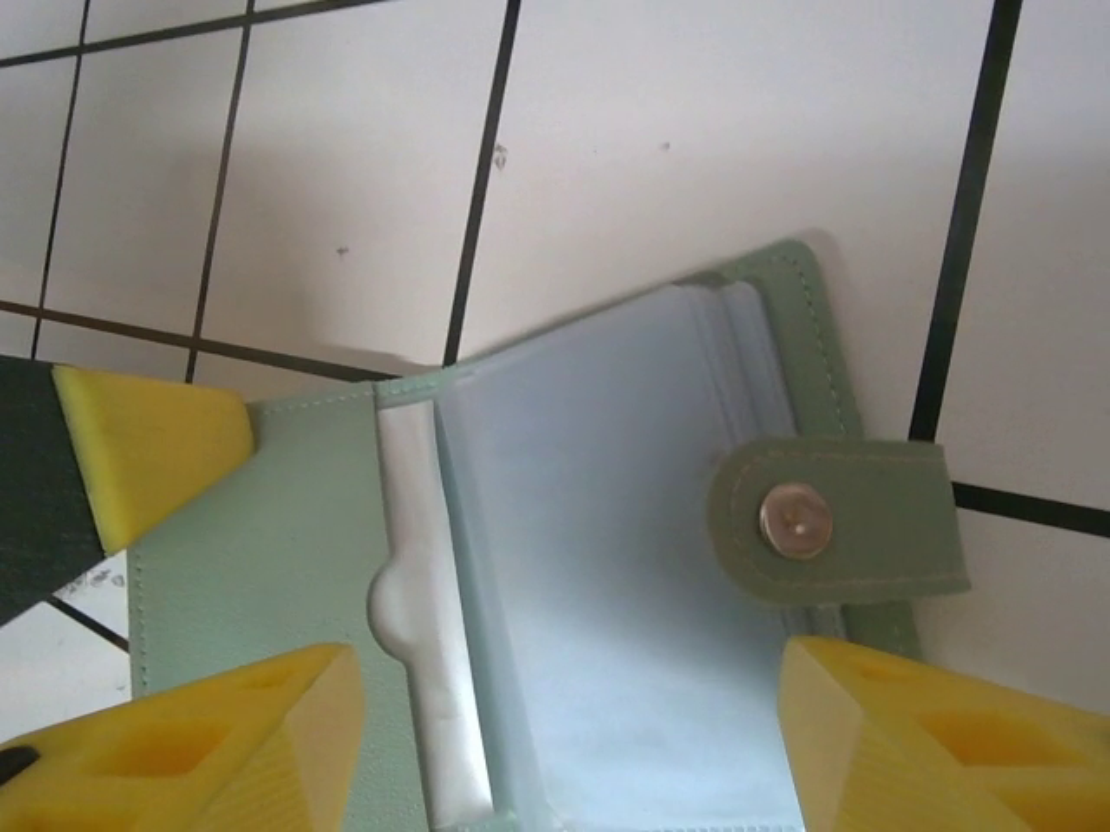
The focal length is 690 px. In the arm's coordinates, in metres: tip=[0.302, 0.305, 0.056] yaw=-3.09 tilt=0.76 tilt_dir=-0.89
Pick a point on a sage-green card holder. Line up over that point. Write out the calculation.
Sage-green card holder: pixel (568, 538)
Going straight down, the gripper lands at: (665, 633)
Error right in the picture ≈ -0.019 m
Error up in the picture ≈ 0.017 m
Picture right, in the arm's axes = (cos(yaw), sin(yaw)) = (cos(-3.09), sin(-3.09)) = (-0.999, -0.052)
Picture up, in the arm's axes = (-sin(yaw), cos(yaw)) = (0.052, -0.999)
Move = error right · picture right + error up · picture up = -0.019 · (-0.999, -0.052) + 0.017 · (0.052, -0.999) = (0.020, -0.016) m
New position = tip + move = (0.302, 0.305) + (0.020, -0.016) = (0.322, 0.289) m
Length of the move = √(0.020² + (-0.016)²) = 0.026 m
Lined up before moving (within 0.02 m)? 0.026 ≥ 0.02, so no
